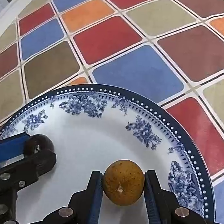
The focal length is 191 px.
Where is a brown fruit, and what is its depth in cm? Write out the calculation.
Pixel: (123, 182)
Endpoints: (102, 183), (144, 183)
Apparent size = 144 - 102 = 42 px
True size ≈ 2.5 cm
Distance = focal length · true size / apparent size = 191 · 2.5 / 42 = 11.4 cm
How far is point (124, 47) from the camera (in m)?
0.197
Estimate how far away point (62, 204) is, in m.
0.142
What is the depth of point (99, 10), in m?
0.237
